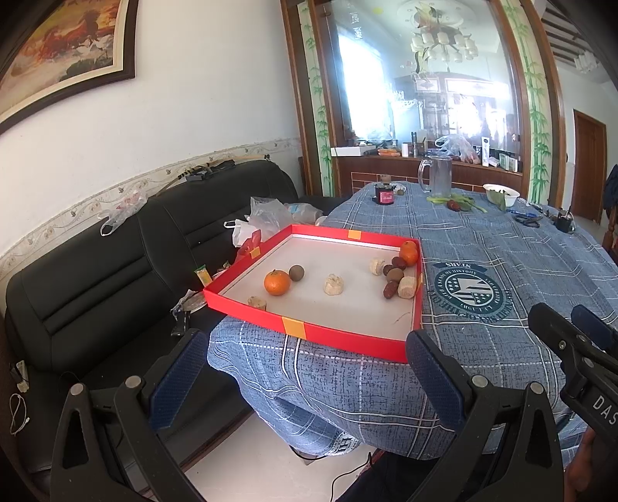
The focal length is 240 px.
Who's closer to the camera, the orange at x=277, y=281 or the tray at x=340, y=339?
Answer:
It's the tray.
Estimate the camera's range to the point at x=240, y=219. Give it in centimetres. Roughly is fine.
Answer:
The depth is 122 centimetres.
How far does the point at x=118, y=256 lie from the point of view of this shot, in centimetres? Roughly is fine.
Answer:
Looks like 76 centimetres.
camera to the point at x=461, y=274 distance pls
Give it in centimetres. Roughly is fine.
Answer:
33 centimetres, roughly.
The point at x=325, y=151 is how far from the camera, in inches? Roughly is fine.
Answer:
About 65 inches.
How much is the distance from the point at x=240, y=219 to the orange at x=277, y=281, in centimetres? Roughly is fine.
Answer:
Just about 100 centimetres.
